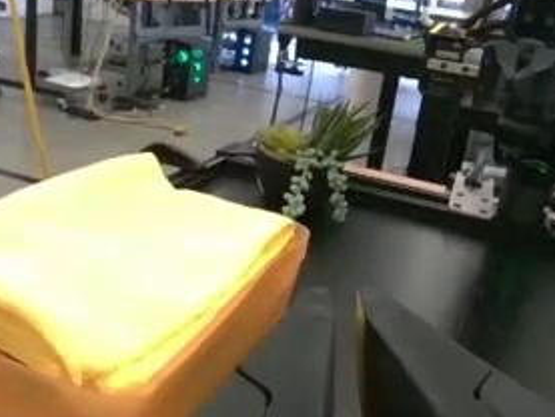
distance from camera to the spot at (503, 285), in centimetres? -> 60.0 centimetres
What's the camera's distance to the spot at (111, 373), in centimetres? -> 29.4 centimetres
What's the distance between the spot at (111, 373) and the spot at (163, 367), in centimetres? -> 2.8 centimetres
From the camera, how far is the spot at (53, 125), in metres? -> 3.903 metres
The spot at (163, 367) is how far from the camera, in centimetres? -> 31.3 centimetres
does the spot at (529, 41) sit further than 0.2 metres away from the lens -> Yes
